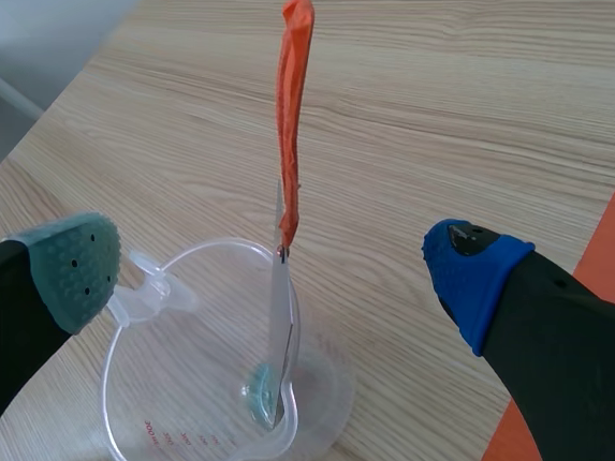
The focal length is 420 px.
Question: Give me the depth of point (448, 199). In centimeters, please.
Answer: ~24 cm

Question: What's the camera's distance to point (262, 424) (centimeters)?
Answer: ~23 cm

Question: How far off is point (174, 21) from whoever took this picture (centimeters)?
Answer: ~53 cm

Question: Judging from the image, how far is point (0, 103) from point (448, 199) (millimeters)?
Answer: ~1187 mm

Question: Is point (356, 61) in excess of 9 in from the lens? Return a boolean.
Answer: True

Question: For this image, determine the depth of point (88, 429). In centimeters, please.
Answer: ~28 cm

